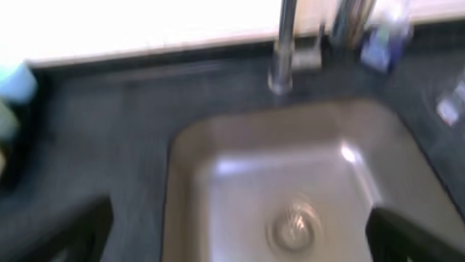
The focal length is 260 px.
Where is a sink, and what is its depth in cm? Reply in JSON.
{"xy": [192, 157], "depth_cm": 44.3}
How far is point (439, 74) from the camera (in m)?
0.514
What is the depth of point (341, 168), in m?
0.418
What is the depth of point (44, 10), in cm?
45.2
